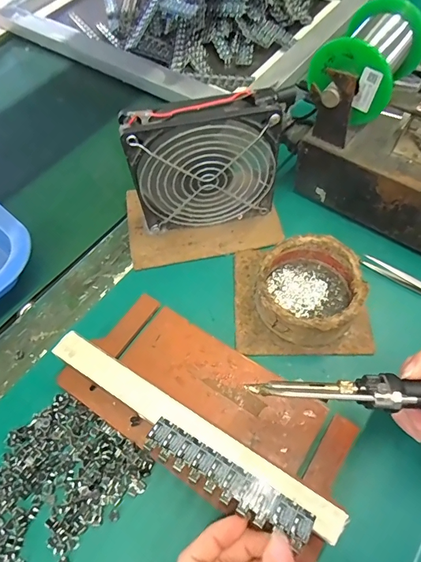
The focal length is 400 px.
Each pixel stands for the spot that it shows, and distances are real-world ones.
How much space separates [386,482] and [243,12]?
0.548 meters

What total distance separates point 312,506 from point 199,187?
0.247 m

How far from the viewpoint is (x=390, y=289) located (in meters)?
0.352

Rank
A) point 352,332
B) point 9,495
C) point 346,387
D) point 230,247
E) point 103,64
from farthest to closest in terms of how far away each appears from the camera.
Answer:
point 103,64 → point 230,247 → point 352,332 → point 9,495 → point 346,387

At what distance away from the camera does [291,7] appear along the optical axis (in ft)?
1.738

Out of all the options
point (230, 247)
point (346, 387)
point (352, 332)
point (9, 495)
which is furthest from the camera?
point (230, 247)

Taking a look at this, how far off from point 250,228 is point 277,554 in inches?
10.30

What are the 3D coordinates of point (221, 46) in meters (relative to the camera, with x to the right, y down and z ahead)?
(0.015, -0.312, 0.534)

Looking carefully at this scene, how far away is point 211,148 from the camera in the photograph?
307mm

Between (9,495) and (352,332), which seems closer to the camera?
(9,495)

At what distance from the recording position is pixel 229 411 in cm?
29.6

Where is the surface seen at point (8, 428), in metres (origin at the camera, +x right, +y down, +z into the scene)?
(-0.153, 0.111, 0.303)

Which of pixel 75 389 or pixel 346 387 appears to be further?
pixel 75 389

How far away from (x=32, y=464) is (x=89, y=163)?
0.986ft

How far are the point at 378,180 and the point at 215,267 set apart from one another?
0.510 feet

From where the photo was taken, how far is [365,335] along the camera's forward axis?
0.324 m

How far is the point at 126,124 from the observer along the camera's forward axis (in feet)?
0.964

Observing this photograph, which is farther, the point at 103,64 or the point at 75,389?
the point at 103,64

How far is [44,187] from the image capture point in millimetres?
438

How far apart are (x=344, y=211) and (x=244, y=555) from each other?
0.953ft

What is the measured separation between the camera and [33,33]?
0.574 meters

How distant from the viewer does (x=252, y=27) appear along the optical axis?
52.7 cm

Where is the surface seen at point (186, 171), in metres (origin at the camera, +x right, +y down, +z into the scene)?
(-0.019, -0.088, 0.321)
